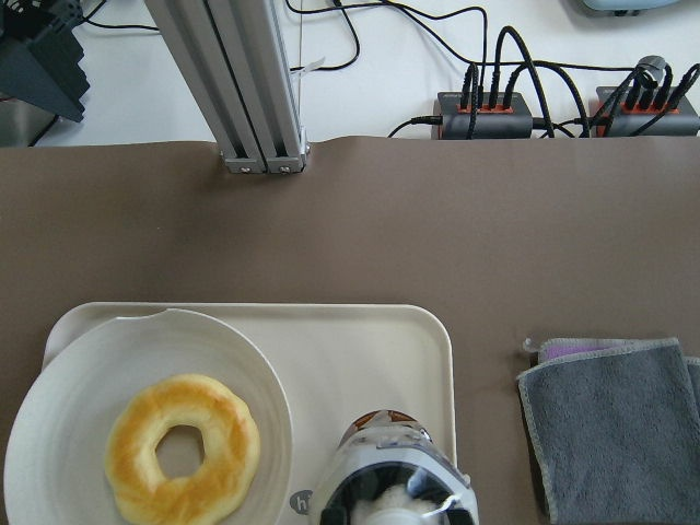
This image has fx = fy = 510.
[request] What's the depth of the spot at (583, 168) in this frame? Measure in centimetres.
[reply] 42.8 cm
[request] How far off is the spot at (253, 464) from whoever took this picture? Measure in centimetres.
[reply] 34.4 cm
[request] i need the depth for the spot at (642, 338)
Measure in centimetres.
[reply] 38.8 cm
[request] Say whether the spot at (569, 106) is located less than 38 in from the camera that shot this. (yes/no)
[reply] yes
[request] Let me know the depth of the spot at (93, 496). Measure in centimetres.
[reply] 35.8 cm
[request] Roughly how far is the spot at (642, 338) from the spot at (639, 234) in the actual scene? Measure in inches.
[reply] 3.3 in
